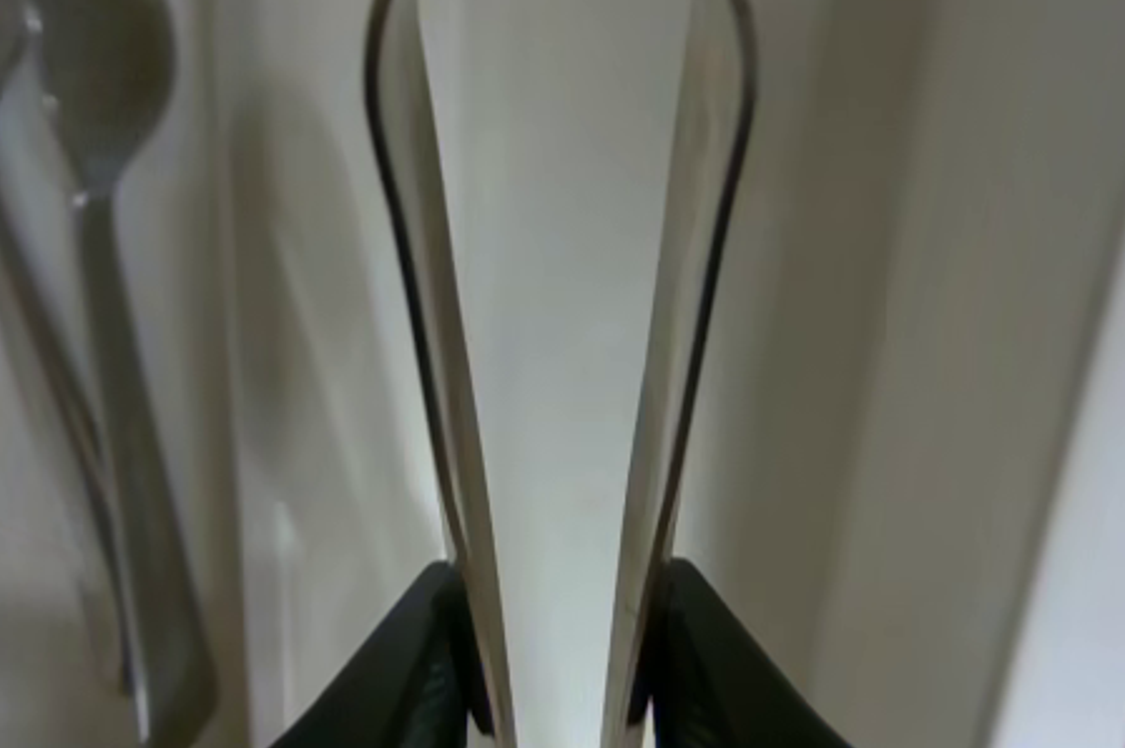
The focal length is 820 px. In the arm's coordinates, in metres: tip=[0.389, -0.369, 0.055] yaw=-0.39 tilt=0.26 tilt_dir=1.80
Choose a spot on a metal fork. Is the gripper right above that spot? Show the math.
Metal fork: at (104, 43)
Going straight down, the gripper lands at: (610, 420)
Gap right in the picture ≈ -0.088 m
Gap up in the picture ≈ 0.065 m
Picture right, in the arm's axes = (cos(yaw), sin(yaw)) = (cos(-0.39), sin(-0.39)) = (0.925, -0.380)
Picture up, in the arm's axes = (-sin(yaw), cos(yaw)) = (0.380, 0.925)
Move = gap right × picture right + gap up × picture up = -0.088 × (0.925, -0.380) + 0.065 × (0.380, 0.925) = (-0.057, 0.094) m
Target = tip + move = (0.389, -0.369) + (-0.057, 0.094) = (0.332, -0.275) m
Distance to move = √((-0.057)² + 0.094²) = 0.110 m
Lined up (within 0.02 m)? 0.110 ≥ 0.02, so no
